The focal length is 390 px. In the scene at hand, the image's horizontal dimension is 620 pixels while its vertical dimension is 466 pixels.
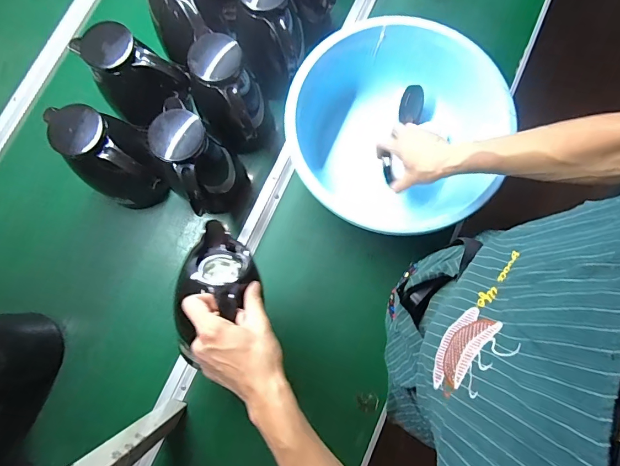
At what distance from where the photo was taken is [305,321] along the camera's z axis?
28.47 inches

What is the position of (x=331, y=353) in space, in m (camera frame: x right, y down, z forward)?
(0.040, 0.224, 0.715)

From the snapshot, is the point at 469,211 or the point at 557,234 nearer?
the point at 557,234

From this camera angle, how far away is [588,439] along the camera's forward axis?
196mm

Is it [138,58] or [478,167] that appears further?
[138,58]

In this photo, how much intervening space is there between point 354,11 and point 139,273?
72.6 centimetres

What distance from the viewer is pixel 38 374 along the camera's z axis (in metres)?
0.667

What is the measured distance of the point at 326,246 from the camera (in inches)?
29.68

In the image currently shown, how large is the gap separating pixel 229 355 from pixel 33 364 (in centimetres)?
48.7

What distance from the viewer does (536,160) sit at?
0.456 meters

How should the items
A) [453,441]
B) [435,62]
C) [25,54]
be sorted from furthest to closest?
[25,54], [435,62], [453,441]

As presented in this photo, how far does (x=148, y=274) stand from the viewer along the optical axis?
0.740 m

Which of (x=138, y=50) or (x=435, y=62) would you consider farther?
(x=435, y=62)

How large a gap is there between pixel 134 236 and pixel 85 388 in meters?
0.291

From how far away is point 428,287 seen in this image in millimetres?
536

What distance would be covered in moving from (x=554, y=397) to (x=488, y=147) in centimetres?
35.8

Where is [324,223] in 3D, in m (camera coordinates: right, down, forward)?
(0.029, -0.019, 0.756)

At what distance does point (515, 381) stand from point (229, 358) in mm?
257

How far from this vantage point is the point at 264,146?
808 mm

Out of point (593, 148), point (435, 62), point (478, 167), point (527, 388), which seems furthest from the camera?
point (435, 62)

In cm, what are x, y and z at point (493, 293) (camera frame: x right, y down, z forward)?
(17.6, 5.8, 37.0)

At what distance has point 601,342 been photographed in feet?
0.683

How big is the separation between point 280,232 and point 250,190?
0.401ft
